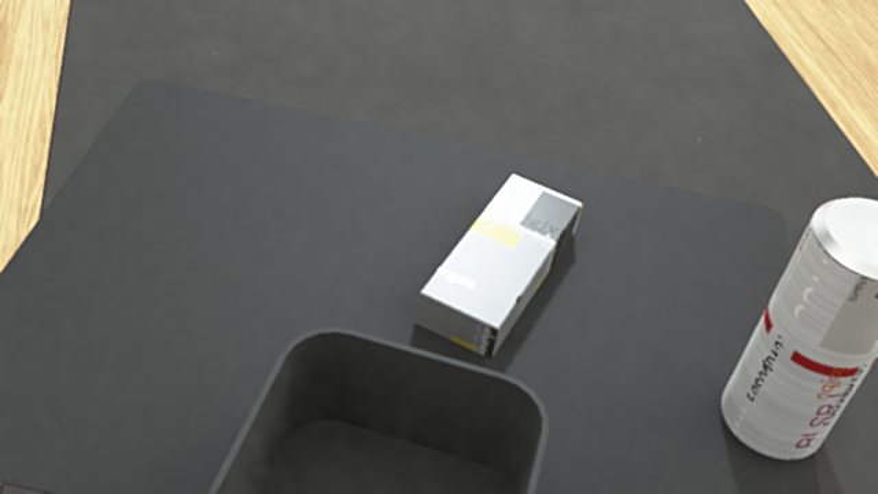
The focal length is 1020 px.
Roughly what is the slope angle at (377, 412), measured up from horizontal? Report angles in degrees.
Approx. 90°.
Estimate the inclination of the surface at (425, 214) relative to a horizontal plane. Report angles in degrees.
Approx. 0°.
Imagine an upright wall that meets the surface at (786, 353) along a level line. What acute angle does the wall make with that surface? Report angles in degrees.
Approx. 0°.
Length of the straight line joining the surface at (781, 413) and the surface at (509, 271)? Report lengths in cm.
Approx. 16 cm.
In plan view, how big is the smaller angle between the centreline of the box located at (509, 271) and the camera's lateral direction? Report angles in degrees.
Approx. 63°.
